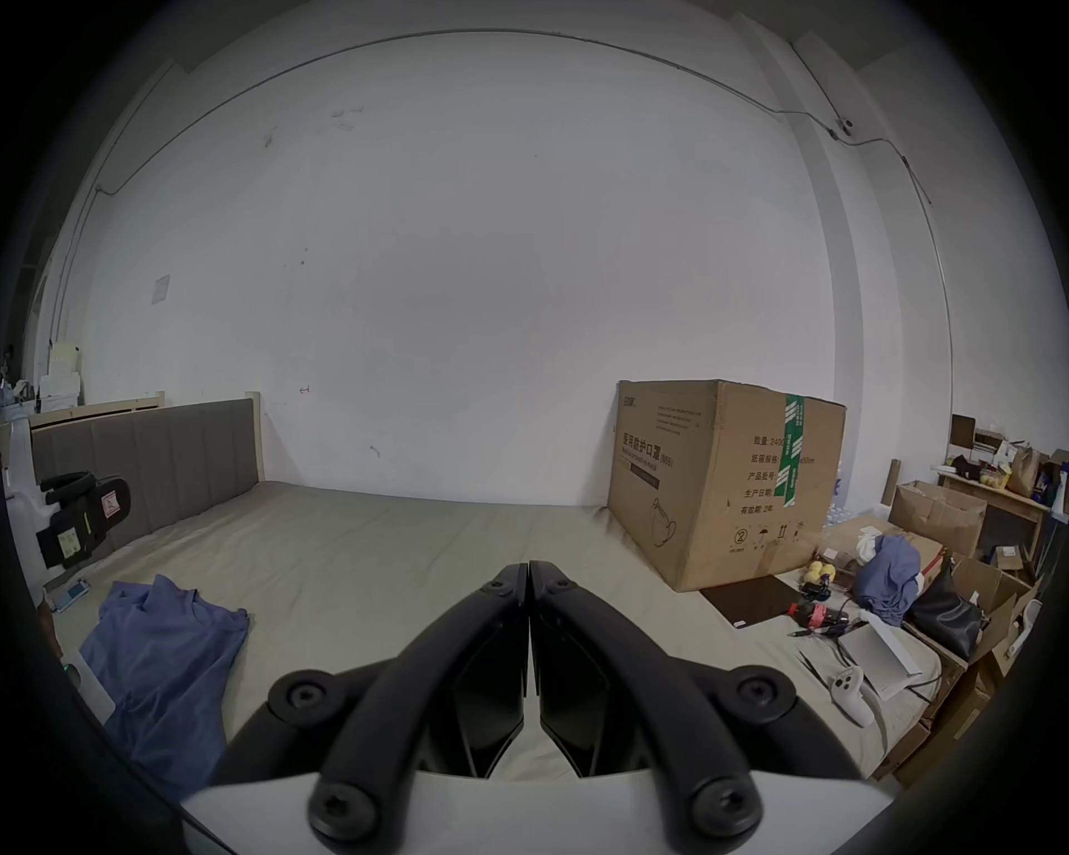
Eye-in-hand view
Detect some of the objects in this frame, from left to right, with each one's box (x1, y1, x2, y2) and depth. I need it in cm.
- large cardboard box: [609, 380, 846, 591]; 61.0 cm
- dark brown flat board: [701, 576, 802, 628]; 56.2 cm

